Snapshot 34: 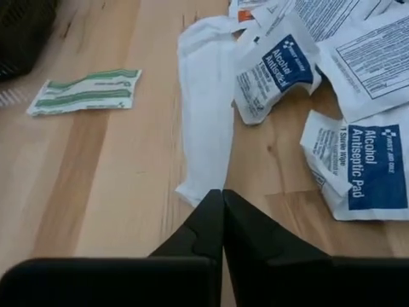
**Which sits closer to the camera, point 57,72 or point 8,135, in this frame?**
Point 8,135 is nearer the lens.

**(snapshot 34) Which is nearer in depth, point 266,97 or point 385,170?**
It's point 385,170.

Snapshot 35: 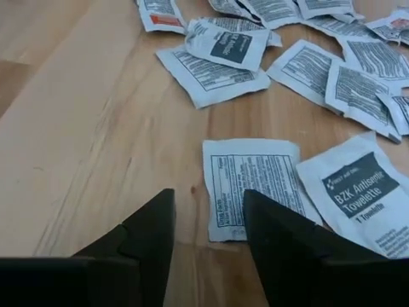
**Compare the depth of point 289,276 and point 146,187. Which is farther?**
Farther: point 146,187

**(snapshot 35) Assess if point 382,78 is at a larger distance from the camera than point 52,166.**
yes

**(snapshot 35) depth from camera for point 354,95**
About 16.5 cm.

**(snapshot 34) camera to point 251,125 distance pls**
It's roughly 14.1 cm from the lens.

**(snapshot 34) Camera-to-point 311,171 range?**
About 11.9 cm from the camera.

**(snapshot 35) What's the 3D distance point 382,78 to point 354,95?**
Around 3.0 cm, point to point.

